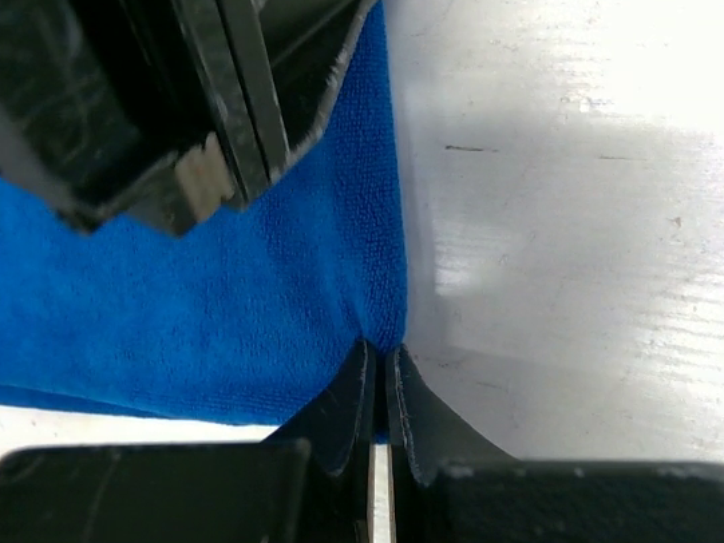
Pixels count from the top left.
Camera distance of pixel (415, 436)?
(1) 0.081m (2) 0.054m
1
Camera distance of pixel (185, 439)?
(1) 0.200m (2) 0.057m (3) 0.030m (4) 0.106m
1
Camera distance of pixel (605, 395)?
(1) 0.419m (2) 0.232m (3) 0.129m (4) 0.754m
3
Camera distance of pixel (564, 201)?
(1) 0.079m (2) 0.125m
2
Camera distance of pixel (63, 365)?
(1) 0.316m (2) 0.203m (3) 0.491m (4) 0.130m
2
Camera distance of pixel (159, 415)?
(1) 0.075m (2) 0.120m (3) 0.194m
3
